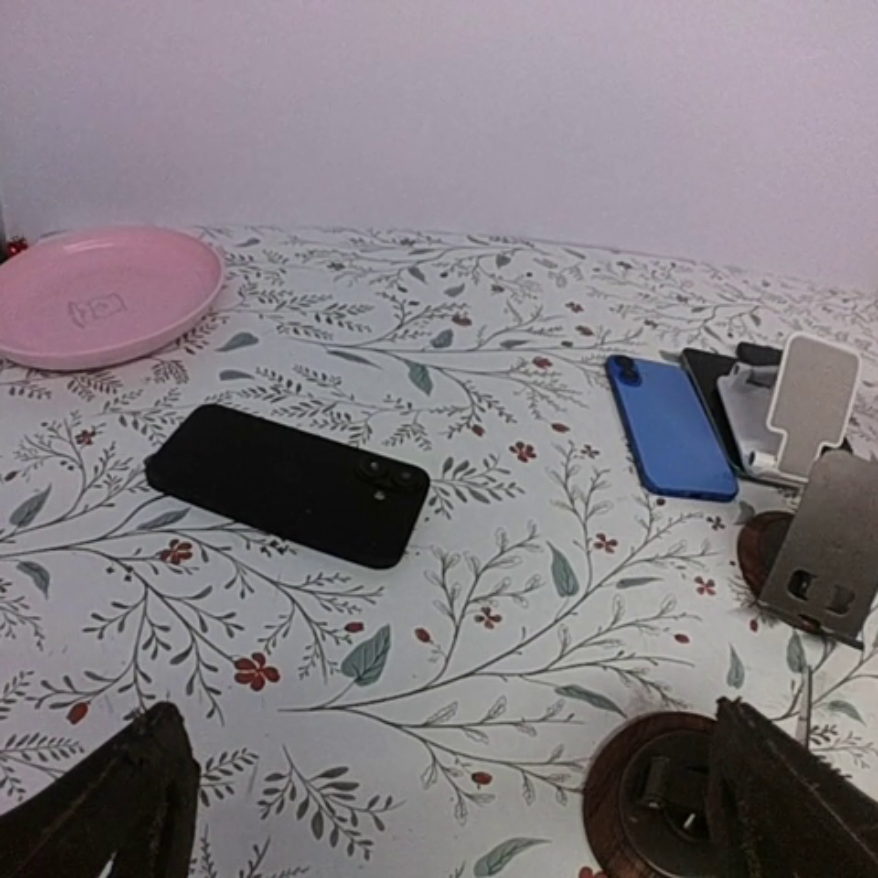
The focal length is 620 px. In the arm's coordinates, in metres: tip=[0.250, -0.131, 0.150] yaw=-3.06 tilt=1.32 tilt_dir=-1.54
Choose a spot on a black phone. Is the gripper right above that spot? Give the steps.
Black phone: pixel (335, 498)
Spot straight below the gripper: (376, 876)
Gap right in the picture ≈ -0.034 m
Gap up in the picture ≈ 0.182 m
Picture right, in the arm's axes = (cos(yaw), sin(yaw)) = (cos(-3.06), sin(-3.06)) = (-0.997, -0.082)
Picture up, in the arm's axes = (-sin(yaw), cos(yaw)) = (0.082, -0.997)
Move = gap right · picture right + gap up · picture up = -0.034 · (-0.997, -0.082) + 0.182 · (0.082, -0.997) = (0.049, -0.179) m
New position = tip + move = (0.250, -0.131) + (0.049, -0.179) = (0.299, -0.310) m
Length of the move = √(0.049² + (-0.179)²) = 0.186 m
Lined up (within 0.02 m)? 0.186 ≥ 0.02, so no
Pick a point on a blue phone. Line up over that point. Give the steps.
Blue phone: pixel (681, 461)
Spot straight below the gripper: (376, 876)
Gap right in the picture ≈ 0.180 m
Gap up in the picture ≈ 0.246 m
Picture right, in the arm's axes = (cos(yaw), sin(yaw)) = (cos(-3.06), sin(-3.06)) = (-0.997, -0.082)
Picture up, in the arm's axes = (-sin(yaw), cos(yaw)) = (0.082, -0.997)
Move = gap right · picture right + gap up · picture up = 0.180 · (-0.997, -0.082) + 0.246 · (0.082, -0.997) = (-0.159, -0.260) m
New position = tip + move = (0.250, -0.131) + (-0.159, -0.260) = (0.091, -0.391) m
Length of the move = √((-0.159)² + (-0.260)²) = 0.305 m
Already lined up (within 0.02 m)? 0.305 ≥ 0.02, so no
